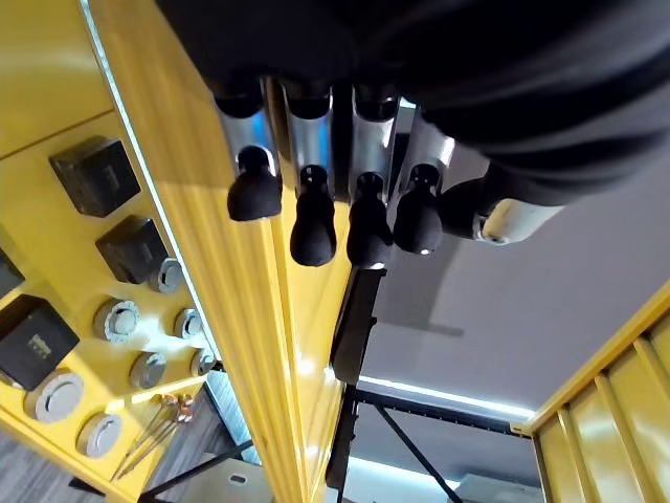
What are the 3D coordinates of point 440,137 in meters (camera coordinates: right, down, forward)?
(0.028, -0.039, 0.095)

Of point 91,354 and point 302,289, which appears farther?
point 91,354

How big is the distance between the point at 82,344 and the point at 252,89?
0.703m

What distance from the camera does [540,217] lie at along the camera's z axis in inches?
3.25

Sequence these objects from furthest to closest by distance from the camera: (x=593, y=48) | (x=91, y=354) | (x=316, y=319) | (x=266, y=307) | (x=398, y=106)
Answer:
1. (x=91, y=354)
2. (x=316, y=319)
3. (x=266, y=307)
4. (x=398, y=106)
5. (x=593, y=48)

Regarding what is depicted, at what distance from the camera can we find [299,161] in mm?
105

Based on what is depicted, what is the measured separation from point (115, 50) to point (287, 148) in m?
0.058

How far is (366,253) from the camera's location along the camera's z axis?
0.102 meters

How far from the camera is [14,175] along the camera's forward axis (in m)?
0.469

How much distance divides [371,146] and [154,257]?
2.316 ft

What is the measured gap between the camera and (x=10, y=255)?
0.471 metres

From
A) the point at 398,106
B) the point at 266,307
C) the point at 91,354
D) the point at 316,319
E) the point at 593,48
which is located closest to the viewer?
the point at 593,48

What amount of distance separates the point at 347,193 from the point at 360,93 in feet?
0.124

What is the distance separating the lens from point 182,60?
0.095 m

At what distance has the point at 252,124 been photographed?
0.090m

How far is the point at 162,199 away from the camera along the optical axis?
0.136 meters

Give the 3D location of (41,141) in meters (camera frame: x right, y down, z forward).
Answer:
(-0.462, -0.198, 0.496)

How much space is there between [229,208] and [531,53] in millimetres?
81

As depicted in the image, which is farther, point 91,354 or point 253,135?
point 91,354

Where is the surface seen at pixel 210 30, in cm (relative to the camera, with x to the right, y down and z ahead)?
(-2.5, -4.5, 6.2)

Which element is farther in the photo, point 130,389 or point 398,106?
point 130,389

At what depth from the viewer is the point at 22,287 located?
1.590 feet

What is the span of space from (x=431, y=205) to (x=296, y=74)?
5.4cm
